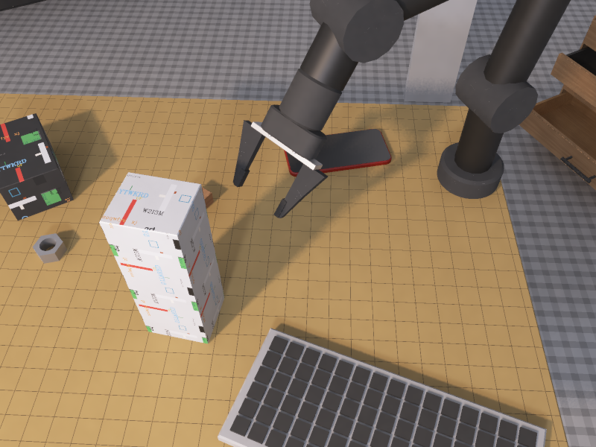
Is the box @ (166, 254) or the phone @ (348, 152) the nearer one? The box.
what is distance of the nut @ (49, 243) to the camera 70.3 centimeters.
which is nearer, pixel (273, 349) or pixel (307, 17) Pixel (273, 349).
Would you say pixel (319, 360) is behind pixel (502, 221), depth-wise, from the camera's view? Nope.
How far away from the viewer does pixel (457, 253) sit? 69.9 centimeters.
